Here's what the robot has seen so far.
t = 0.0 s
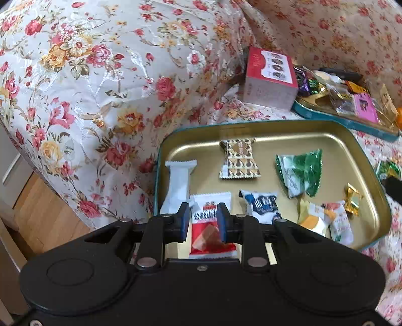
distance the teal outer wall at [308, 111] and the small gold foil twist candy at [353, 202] 7.3 in
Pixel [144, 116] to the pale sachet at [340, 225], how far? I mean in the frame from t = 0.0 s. About 10.0 in apart.
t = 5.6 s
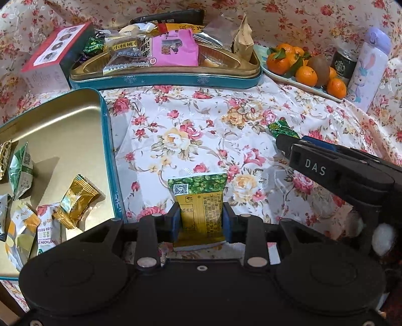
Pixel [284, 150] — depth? Around 7.2 in.
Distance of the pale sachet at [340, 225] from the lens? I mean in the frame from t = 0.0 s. Looks like 6.9 in.
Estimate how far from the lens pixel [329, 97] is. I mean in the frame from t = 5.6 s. Close to 10.6 in.
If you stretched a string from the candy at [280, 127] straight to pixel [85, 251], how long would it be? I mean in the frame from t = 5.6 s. The distance is about 9.4 in.
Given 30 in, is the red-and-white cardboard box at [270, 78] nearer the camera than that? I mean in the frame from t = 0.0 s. Yep.
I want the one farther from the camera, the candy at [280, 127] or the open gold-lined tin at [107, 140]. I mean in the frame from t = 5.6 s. The candy is more distant.
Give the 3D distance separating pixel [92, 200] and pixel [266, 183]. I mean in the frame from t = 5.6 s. Best guess: 7.0 in.
